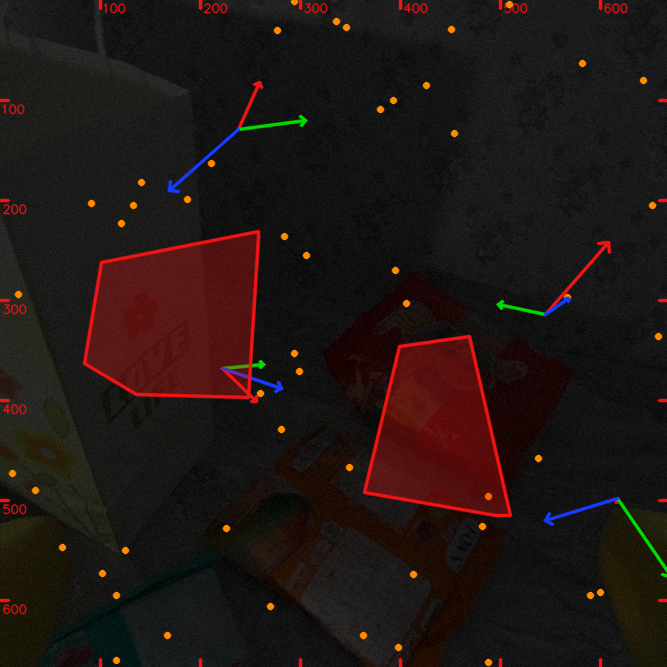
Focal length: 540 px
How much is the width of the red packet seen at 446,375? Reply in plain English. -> About 17.4 cm across.
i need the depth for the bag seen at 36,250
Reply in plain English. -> The camera is 21.0 cm from the bag seen at 36,250.
